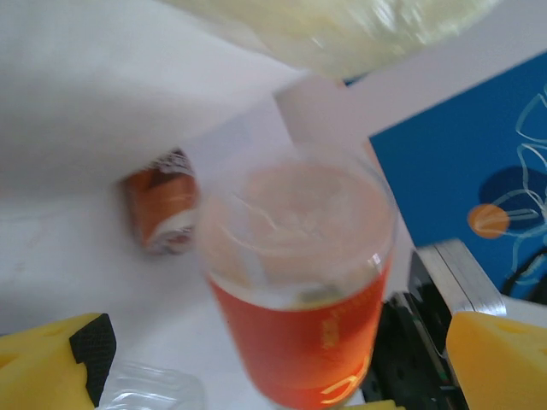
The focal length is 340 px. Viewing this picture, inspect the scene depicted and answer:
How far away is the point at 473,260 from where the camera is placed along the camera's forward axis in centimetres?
15.1

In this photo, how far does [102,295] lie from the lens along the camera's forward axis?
255 millimetres

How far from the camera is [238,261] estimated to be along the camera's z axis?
88 millimetres

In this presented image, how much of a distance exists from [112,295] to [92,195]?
84 mm

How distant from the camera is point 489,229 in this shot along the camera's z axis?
1.919 ft

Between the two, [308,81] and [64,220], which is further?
[308,81]

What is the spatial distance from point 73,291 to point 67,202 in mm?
64

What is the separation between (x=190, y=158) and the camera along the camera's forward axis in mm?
398

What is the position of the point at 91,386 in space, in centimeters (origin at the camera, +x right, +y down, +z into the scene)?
(-4.6, 4.6, 8.4)

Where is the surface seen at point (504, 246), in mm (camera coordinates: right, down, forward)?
(400, 73, 577)

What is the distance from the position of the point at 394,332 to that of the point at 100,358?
0.166m

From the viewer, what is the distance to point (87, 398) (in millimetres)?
83

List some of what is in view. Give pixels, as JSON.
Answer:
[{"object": "bottle", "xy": [298, 283]}]

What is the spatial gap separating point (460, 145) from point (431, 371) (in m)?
0.524

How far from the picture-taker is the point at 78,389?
0.259ft

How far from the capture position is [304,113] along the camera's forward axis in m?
0.721

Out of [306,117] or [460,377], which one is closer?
[460,377]
